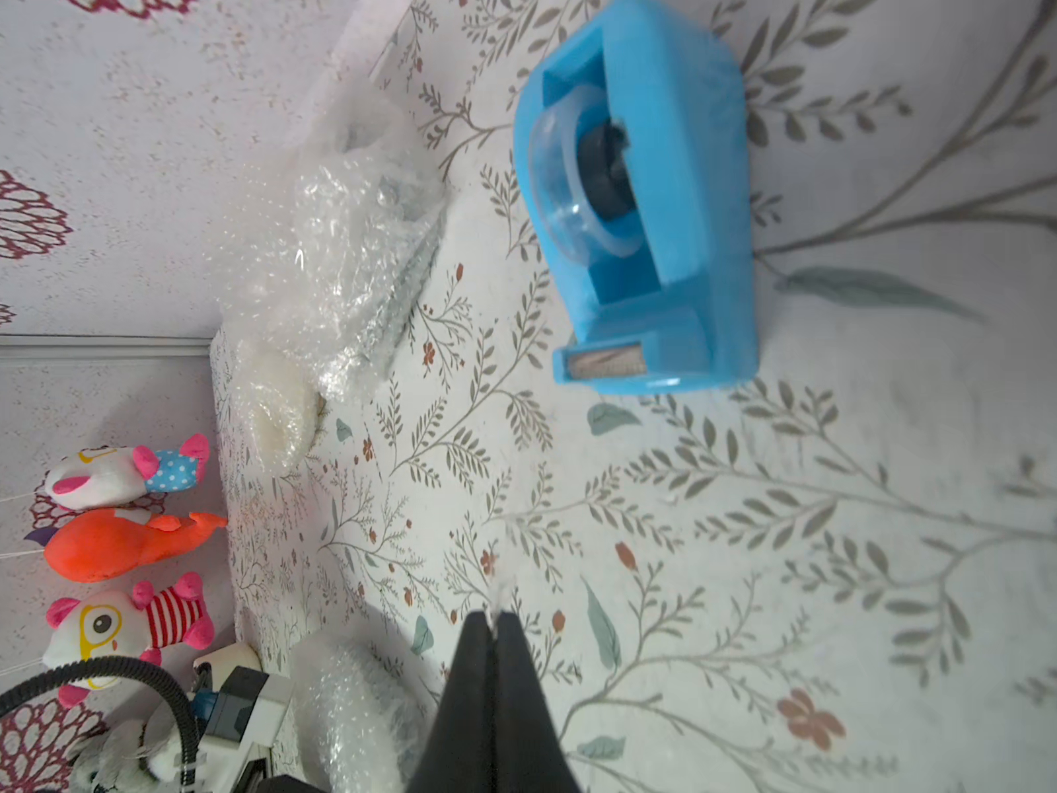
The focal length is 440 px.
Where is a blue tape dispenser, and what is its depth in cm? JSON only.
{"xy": [646, 198], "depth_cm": 11.6}
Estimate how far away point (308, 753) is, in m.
0.326
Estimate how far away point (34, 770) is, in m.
0.653
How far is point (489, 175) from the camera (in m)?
0.214
